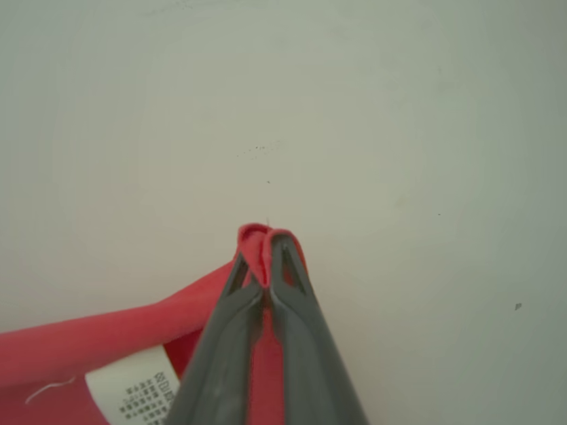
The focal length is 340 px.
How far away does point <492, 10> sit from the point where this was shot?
204 mm
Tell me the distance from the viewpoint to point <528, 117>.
202 mm
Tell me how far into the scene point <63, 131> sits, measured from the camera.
208 mm
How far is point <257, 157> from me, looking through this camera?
200 mm
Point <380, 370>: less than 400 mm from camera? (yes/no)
yes
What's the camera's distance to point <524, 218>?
215 mm
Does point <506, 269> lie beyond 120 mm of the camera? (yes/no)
yes
